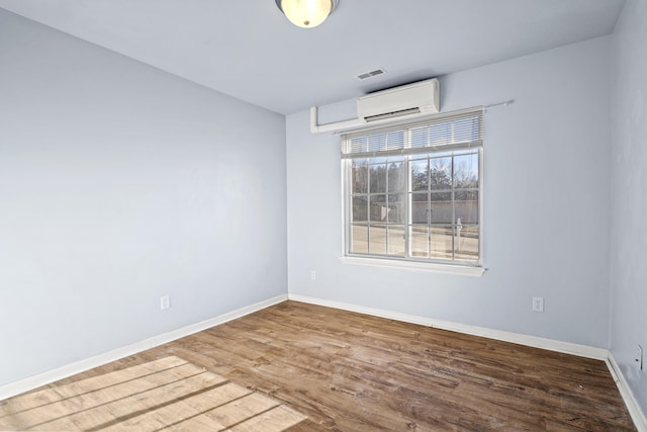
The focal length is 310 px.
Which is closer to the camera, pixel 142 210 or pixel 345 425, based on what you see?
pixel 345 425

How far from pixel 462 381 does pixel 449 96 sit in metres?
2.56

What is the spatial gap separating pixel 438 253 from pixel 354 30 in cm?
228

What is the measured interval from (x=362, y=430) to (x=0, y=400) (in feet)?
7.74

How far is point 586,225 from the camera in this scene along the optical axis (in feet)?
8.44

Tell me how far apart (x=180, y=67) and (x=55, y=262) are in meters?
1.95

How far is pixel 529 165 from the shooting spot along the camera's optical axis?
110 inches

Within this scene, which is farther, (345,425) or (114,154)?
(114,154)

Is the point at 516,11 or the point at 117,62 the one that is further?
the point at 117,62

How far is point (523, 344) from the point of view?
2838 millimetres

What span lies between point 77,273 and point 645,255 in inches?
147

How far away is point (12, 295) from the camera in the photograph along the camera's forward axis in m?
2.14

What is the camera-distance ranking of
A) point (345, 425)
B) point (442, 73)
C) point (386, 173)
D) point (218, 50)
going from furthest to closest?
point (386, 173) > point (442, 73) > point (218, 50) > point (345, 425)

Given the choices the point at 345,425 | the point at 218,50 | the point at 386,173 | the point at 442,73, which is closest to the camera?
the point at 345,425

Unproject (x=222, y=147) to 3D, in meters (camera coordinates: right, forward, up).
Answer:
(-1.15, 3.60, 0.79)

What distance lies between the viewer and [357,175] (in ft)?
12.9

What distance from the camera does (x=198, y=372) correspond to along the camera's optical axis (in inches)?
96.2

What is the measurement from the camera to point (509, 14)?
217 centimetres

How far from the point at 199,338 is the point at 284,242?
1688 millimetres

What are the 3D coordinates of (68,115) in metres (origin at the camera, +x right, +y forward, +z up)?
(-1.95, 2.40, 0.76)

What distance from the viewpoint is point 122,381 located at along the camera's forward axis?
2.30 m

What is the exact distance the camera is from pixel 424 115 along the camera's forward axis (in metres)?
3.29

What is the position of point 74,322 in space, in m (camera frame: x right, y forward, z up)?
(-1.92, 2.43, -0.82)
